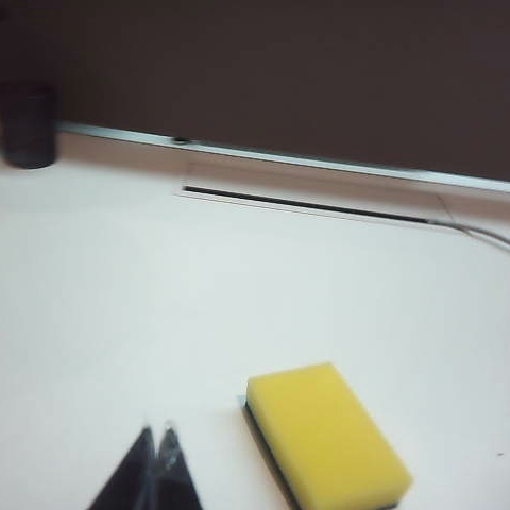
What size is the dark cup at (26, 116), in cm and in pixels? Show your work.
Physical size ≈ 12.2 cm
Endpoints: (26, 81), (26, 168)
Size in the image = 168 - 81 = 87 px
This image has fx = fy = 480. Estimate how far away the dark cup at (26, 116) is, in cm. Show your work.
Depth = focal length * physical size / size in the image = 480 * 12.2 / 87 = 67.3 cm
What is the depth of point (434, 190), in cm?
73.8
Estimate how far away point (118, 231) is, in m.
0.57
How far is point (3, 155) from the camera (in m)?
0.67
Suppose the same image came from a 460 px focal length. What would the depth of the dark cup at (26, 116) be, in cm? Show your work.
Depth = focal length * physical size / size in the image = 460 * 12.2 / 87 = 64.5 cm
